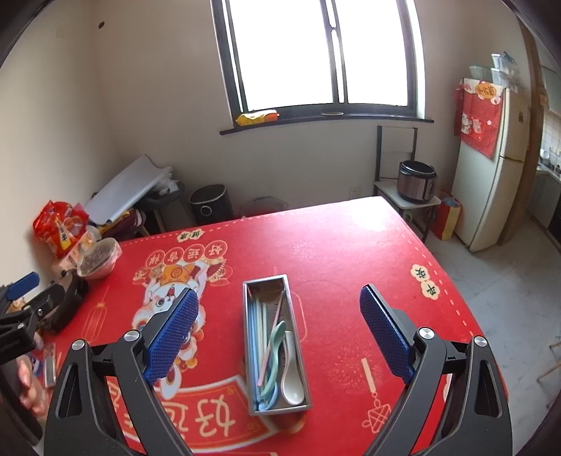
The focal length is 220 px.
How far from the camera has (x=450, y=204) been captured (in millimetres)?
1323

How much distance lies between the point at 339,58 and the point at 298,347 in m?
1.575

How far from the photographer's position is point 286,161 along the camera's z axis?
134.9 cm

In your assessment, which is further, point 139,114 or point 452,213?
point 452,213

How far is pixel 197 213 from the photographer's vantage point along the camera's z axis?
4.071 ft

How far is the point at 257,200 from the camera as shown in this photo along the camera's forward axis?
1.456 metres

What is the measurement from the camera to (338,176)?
144.8 cm

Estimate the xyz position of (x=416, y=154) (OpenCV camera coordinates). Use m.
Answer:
(1.103, -0.621, 1.365)

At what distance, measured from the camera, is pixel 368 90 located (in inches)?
47.98

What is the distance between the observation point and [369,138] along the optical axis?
1.293 m

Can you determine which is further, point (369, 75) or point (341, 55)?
point (369, 75)

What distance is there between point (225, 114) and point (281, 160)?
46.5cm

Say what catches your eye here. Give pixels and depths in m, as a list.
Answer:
- metal tray [273,345]: 0.348 m
- bench [351,253]: 0.545 m

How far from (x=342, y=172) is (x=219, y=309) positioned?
128.6 cm

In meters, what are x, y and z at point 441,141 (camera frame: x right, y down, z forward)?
(1.362, -0.754, 1.289)

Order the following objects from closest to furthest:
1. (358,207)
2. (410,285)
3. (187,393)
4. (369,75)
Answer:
(187,393) < (410,285) < (358,207) < (369,75)

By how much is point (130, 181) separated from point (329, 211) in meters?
1.097

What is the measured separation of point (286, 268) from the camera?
21.13 inches
